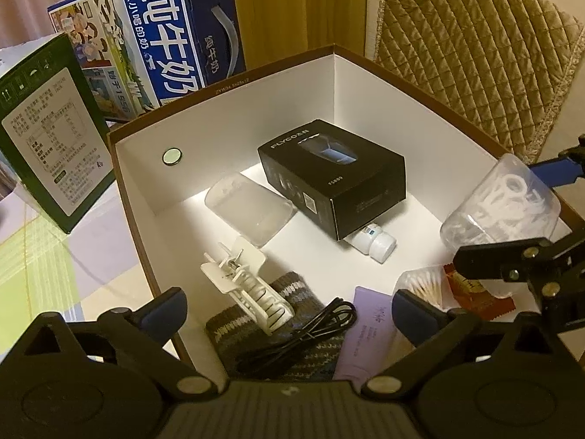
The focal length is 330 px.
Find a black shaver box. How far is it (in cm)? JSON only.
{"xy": [334, 181], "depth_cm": 24.5}
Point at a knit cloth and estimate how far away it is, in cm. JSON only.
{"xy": [255, 328], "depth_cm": 22.8}
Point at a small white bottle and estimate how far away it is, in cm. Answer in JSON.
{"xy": [374, 242], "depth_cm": 26.7}
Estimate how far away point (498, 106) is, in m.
0.48
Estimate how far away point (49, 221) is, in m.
0.34
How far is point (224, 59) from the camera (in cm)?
34.9
